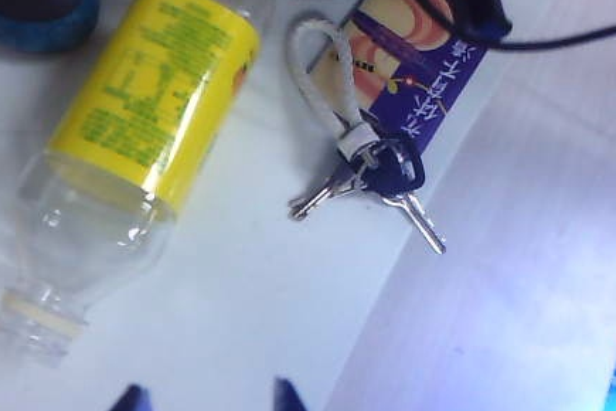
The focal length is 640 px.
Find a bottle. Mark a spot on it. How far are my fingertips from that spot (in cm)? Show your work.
Where the fingertips would meet: at (214, 401), depth ≈ 9.5 cm
Bottle: at (102, 194), depth ≈ 23.3 cm
Ahead = object depth − fingertip depth = 23.3 − 9.5 = 13.8 cm
Right of the fingertips ≈ -5.4 cm
Down from the fingertips ≈ -1.9 cm
Distance = √(ahead² + right² + down²) = √(13.8² + (-5.4)² + (-1.9)²) = 14.9 cm
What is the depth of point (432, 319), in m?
0.356
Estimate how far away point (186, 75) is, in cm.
24.9
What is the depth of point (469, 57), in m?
0.339
